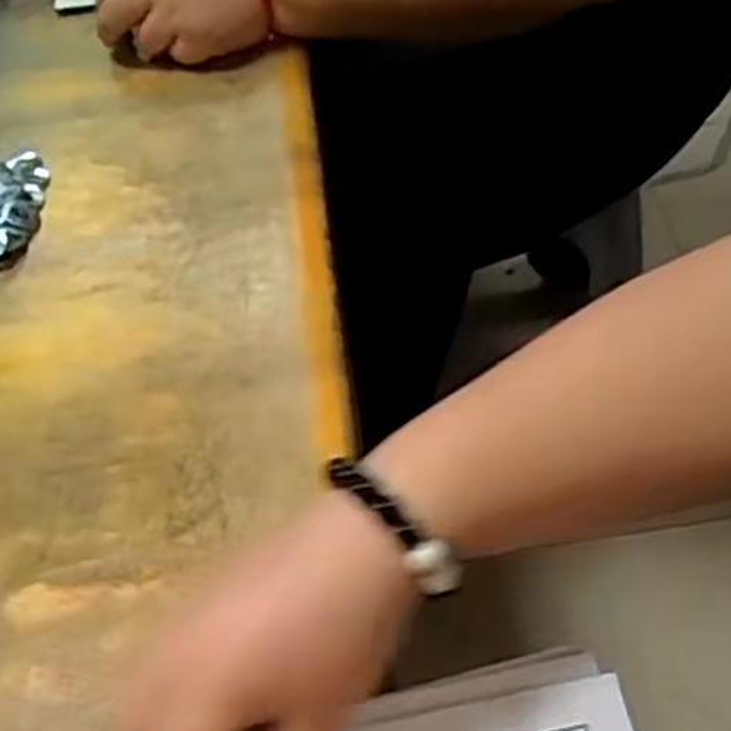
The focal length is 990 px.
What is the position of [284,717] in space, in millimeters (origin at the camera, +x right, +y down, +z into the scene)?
(-24, 107, 302)

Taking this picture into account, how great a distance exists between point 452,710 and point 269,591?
11.0 centimetres

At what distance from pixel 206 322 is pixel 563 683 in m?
0.276

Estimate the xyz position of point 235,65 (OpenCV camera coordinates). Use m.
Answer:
(-0.088, -0.205, 0.696)

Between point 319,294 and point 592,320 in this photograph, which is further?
point 319,294

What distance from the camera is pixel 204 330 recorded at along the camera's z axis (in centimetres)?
53.6

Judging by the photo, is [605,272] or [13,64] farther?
[605,272]

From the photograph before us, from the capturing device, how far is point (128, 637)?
42.1 cm

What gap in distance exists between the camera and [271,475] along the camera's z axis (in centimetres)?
46.8

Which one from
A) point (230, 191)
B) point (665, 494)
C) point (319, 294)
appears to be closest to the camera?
point (665, 494)

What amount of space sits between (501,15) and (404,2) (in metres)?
0.066

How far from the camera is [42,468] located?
1.592 ft

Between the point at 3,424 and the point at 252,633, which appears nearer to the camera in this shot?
the point at 252,633

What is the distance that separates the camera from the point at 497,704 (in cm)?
36.6

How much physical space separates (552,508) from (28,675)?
0.233 metres

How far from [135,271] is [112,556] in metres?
0.184

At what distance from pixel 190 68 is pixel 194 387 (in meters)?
0.287

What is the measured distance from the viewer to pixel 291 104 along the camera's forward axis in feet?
2.125

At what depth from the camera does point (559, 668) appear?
374 mm

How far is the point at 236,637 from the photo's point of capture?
0.978ft

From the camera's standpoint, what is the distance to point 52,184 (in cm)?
62.4

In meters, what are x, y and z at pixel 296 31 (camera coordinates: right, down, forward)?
(-0.048, -0.234, 0.708)

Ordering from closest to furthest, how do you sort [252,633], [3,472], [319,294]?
[252,633]
[3,472]
[319,294]
